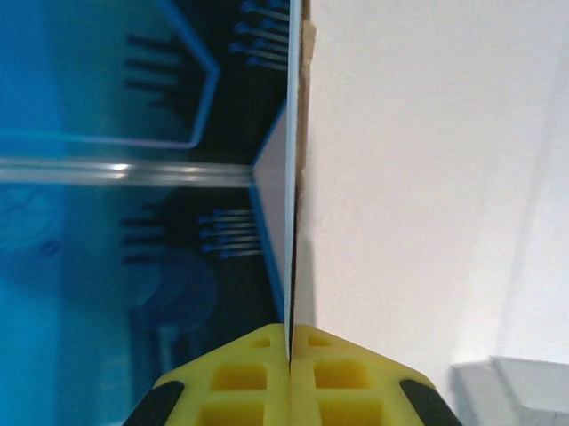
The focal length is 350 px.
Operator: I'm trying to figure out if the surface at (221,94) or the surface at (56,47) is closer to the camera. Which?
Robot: the surface at (56,47)
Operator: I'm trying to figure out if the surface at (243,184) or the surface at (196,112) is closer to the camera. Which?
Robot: the surface at (196,112)
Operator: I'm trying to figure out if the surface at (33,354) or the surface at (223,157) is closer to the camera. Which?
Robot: the surface at (33,354)
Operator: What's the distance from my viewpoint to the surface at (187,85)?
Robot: approximately 643 millimetres
